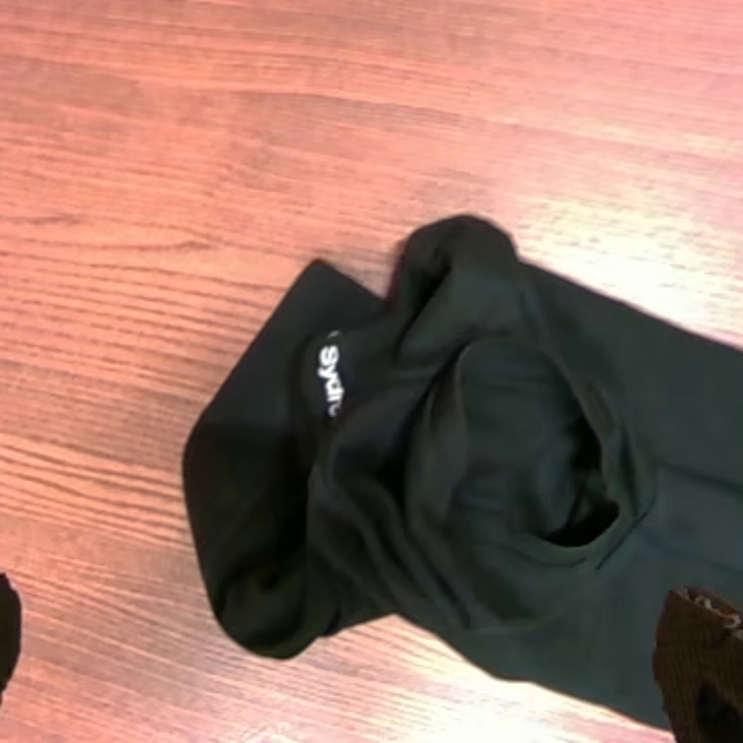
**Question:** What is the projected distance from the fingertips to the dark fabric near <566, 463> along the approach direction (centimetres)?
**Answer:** 19.2 centimetres

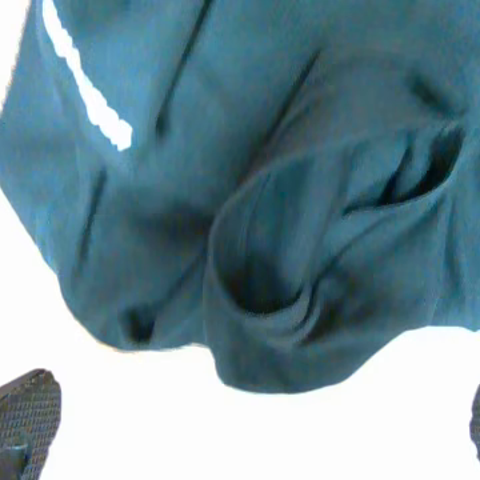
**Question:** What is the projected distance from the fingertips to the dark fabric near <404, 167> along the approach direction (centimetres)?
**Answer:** 11.1 centimetres

